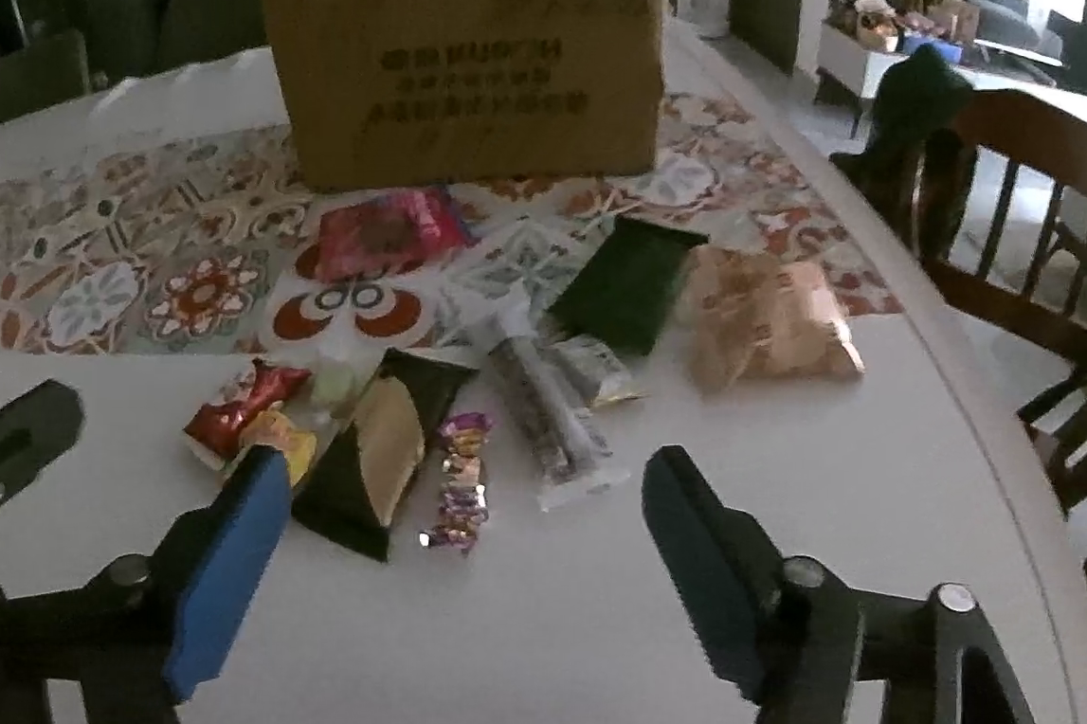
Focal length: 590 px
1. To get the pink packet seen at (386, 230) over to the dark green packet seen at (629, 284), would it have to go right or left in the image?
Right.
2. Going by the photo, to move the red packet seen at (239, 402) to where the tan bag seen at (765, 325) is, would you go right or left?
Right.
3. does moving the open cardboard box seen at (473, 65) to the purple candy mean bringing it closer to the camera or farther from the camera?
Closer.
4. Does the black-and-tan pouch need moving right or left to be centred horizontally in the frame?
Right.
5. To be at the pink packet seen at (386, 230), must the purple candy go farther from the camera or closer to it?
Farther.
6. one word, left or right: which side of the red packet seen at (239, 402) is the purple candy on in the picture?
Right.
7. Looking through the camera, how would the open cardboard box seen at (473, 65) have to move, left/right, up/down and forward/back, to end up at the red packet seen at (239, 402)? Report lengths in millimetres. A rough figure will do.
95 mm left, 172 mm down and 94 mm back.
